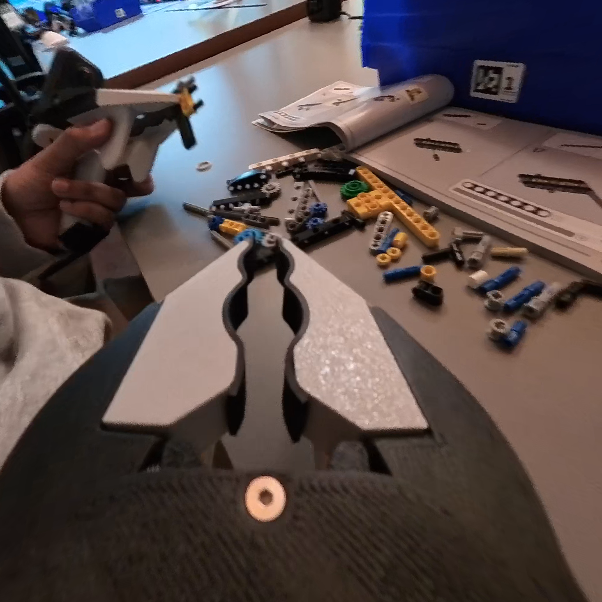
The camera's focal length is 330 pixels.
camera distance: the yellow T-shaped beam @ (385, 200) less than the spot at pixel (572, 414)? nope
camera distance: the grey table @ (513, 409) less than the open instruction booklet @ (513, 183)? yep
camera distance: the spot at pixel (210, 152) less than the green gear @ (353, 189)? nope
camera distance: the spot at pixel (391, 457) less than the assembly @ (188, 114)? yep
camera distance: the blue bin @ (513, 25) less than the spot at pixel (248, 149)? yep
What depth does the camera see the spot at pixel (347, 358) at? 8.1 centimetres
